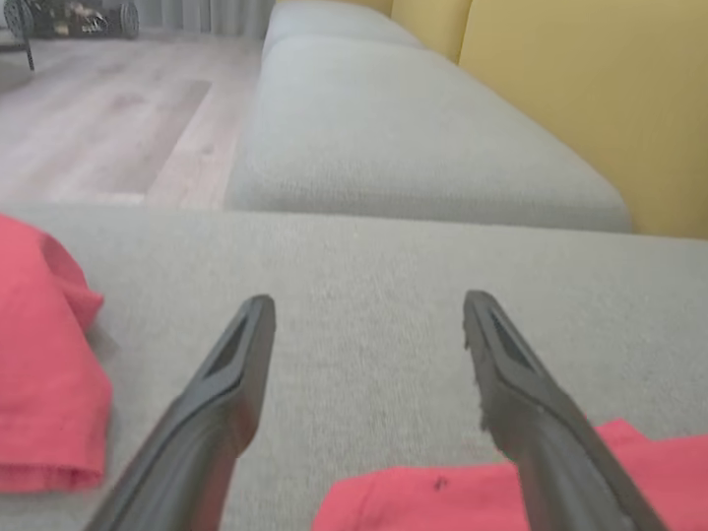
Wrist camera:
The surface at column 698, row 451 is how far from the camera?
Roughly 8 inches
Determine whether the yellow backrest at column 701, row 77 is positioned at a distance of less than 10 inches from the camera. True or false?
False
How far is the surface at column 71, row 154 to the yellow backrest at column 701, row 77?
Roughly 58 inches
